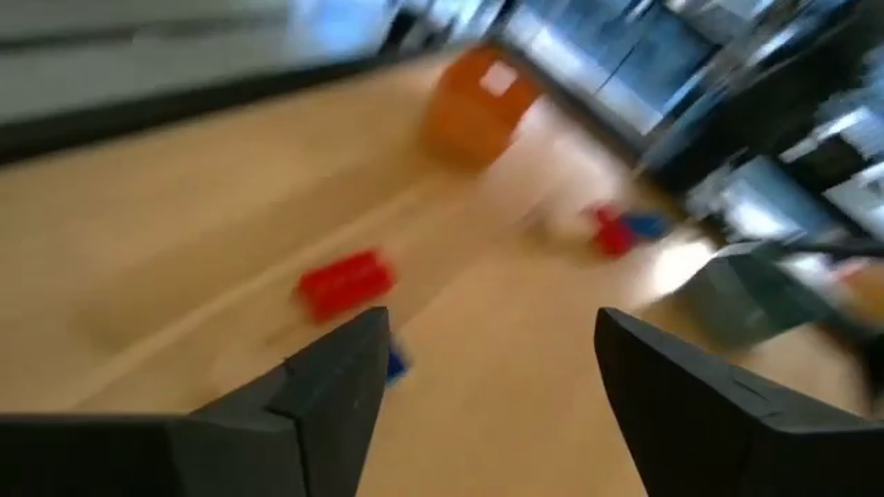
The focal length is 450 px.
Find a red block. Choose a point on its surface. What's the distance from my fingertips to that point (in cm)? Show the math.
Where the fingertips would meet: at (487, 330), depth ≈ 11.0 cm
Red block: at (351, 282), depth ≈ 30.9 cm
Ahead = object depth - fingertip depth = 30.9 - 11.0 = 19.9 cm
Right of the fingertips ≈ -7.6 cm
Down from the fingertips ≈ 0.1 cm
Distance = sqrt(ahead^2 + right^2 + down^2) = sqrt(19.9^2 + (-7.6)^2 + 0.1^2) = 21.3 cm
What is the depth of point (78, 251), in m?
0.259
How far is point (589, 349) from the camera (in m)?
0.402
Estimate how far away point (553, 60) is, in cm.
71.3
